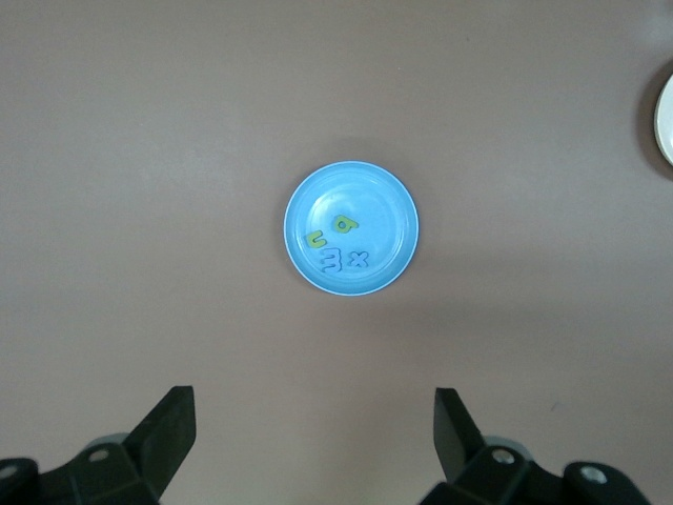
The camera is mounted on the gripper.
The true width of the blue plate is 7.8 inches.
